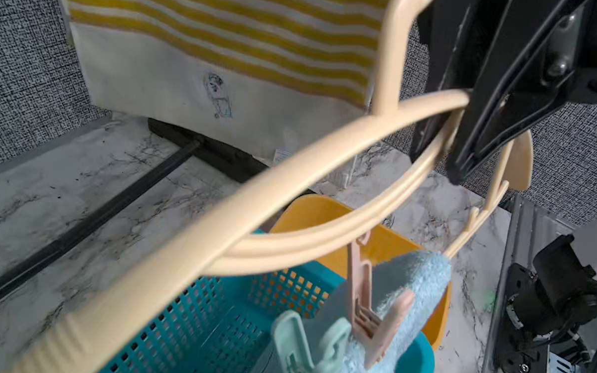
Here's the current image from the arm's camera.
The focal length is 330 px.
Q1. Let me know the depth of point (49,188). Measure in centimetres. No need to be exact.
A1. 48

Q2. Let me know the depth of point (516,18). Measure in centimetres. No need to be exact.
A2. 13

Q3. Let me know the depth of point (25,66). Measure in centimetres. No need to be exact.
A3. 50

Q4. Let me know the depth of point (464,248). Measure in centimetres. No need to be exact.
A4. 57

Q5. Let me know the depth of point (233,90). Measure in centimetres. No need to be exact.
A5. 38

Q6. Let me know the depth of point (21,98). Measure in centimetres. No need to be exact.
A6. 51

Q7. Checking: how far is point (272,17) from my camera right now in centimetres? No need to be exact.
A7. 32

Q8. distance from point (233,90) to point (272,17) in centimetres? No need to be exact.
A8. 9

